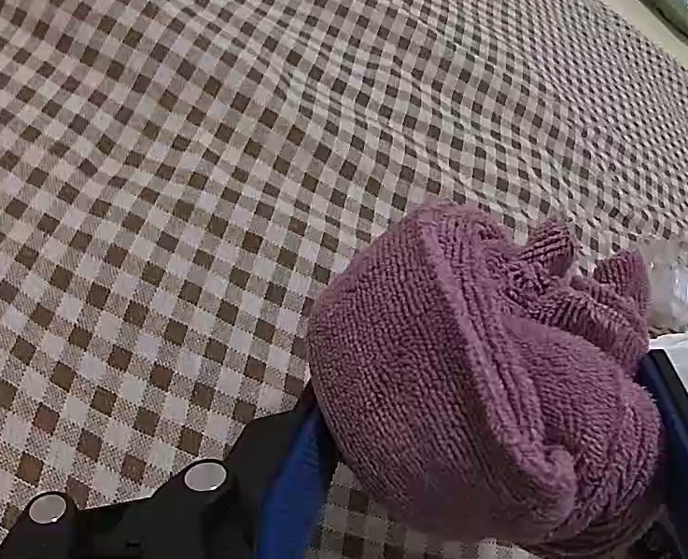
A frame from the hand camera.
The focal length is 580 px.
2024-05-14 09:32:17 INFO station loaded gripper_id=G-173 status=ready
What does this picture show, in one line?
A wrist-camera view of a gripper holding a crumpled purple towel over a brown and white checked cloth.
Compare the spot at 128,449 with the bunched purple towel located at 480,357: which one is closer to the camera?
the bunched purple towel located at 480,357
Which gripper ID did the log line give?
G-173
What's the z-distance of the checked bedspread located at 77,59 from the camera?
19.4 cm
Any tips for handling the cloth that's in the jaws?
It's soft and bunched up, so keep a firm grip and watch for loose folds snagging.
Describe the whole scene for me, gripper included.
A black and blue gripper is holding a bunched-up purple towel with a ribbed, fuzzy texture. Below it is a brown and white checked cloth with some wrinkles, covering most of the view. Something clear and something white are partly visible at the right edge.
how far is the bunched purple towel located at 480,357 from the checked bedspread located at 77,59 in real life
19.0 cm
